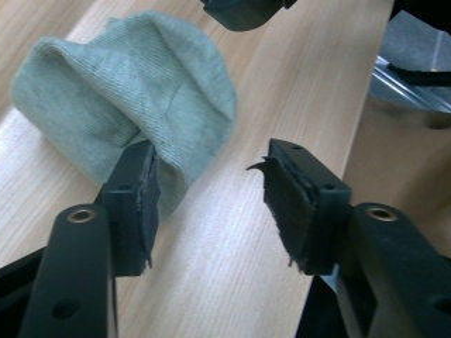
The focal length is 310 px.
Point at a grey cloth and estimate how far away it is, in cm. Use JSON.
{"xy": [133, 88], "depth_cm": 9.4}
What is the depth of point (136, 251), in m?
0.080
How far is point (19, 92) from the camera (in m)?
0.113
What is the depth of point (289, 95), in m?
0.189
